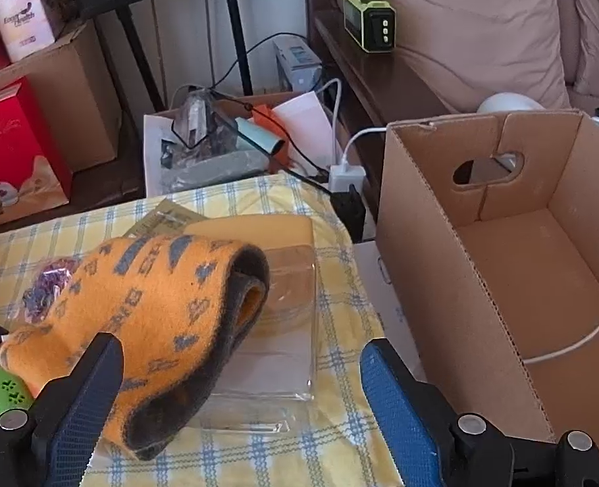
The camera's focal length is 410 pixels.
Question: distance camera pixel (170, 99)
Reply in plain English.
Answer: About 99.2 cm.

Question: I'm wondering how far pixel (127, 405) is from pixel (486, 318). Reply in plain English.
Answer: About 18.6 cm.

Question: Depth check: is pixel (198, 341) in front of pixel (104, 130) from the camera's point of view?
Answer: yep

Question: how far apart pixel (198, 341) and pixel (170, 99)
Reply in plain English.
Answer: Best guess: 97.6 cm.

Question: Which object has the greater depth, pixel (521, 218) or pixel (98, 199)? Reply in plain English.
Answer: Pixel (98, 199) is the more distant one.

